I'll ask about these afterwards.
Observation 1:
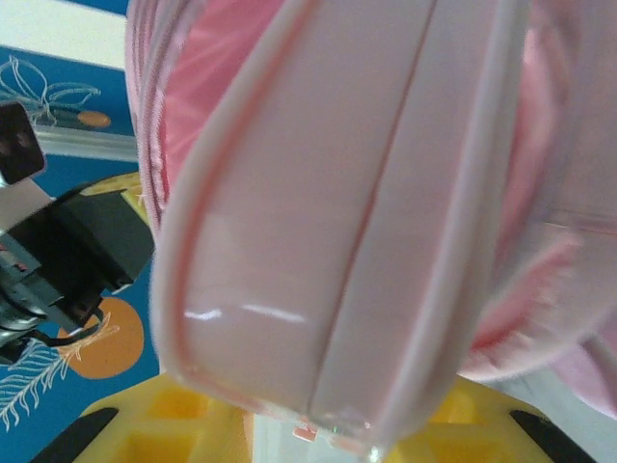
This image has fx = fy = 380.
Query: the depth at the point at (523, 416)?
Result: I'd say 6.2 centimeters.
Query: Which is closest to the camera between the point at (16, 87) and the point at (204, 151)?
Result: The point at (204, 151) is in front.
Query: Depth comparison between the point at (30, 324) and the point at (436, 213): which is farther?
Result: It would be the point at (30, 324).
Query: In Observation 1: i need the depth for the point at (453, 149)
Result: 6.5 centimeters.
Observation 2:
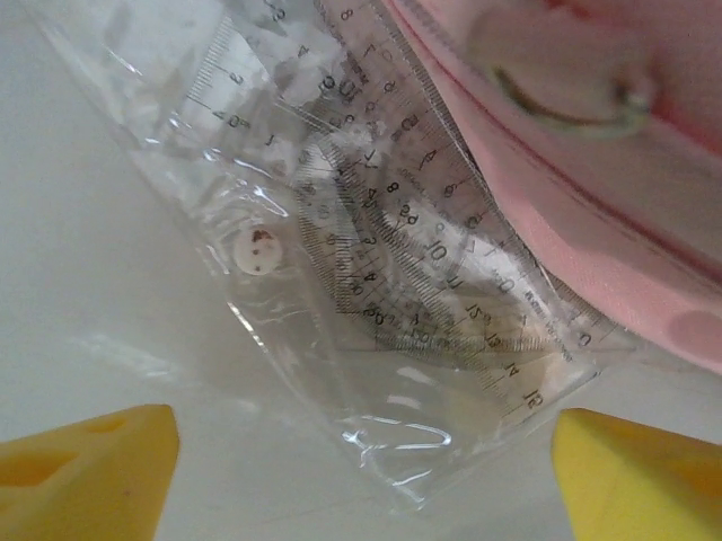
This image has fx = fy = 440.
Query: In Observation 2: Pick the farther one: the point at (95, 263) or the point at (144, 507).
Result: The point at (95, 263), it's more distant.
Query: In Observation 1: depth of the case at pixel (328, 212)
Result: 6.5 centimeters, roughly.
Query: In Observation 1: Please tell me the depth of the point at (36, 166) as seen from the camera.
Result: Somewhere near 22.7 centimeters.
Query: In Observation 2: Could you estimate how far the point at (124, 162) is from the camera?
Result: Looks like 11.7 centimeters.
